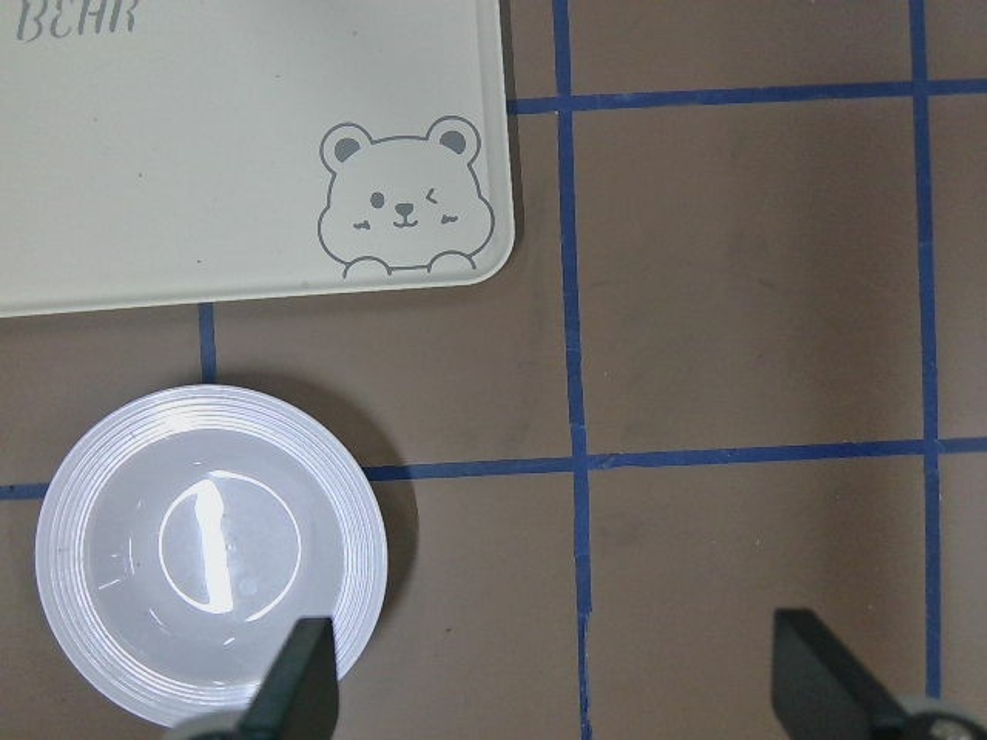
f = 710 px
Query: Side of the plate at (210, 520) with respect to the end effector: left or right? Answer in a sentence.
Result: Aligning the TCP with the plate at (210, 520) requires a shift to the left.
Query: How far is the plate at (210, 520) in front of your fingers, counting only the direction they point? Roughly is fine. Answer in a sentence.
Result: Only counting the approach direction, the plate at (210, 520) is forward of the fingertip plane by 31 cm.
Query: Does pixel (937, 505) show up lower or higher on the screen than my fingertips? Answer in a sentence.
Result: In the picture, pixel (937, 505) appears higher than the fingertips.
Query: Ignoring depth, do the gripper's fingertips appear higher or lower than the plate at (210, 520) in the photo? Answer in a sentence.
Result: In the photo, the gripper's fingertips appear lower than the plate at (210, 520).
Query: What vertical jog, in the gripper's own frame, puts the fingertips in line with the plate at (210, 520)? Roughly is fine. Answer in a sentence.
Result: The TCP, moving up or down in the gripper frame to center on the plate at (210, 520), needs to go 7 cm down.
